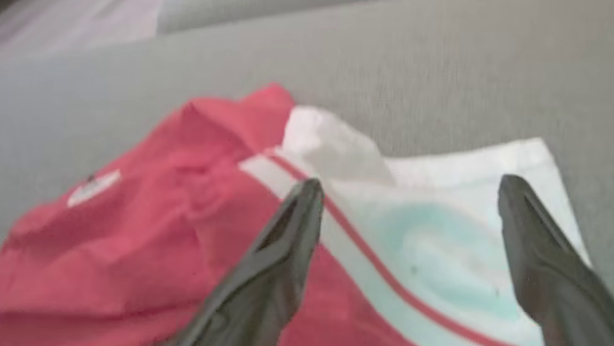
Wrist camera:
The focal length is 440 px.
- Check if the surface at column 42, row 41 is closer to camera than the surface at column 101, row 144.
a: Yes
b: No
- b
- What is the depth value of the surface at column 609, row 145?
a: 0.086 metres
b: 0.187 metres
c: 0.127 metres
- b
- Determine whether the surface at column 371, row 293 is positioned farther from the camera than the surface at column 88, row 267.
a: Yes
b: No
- b
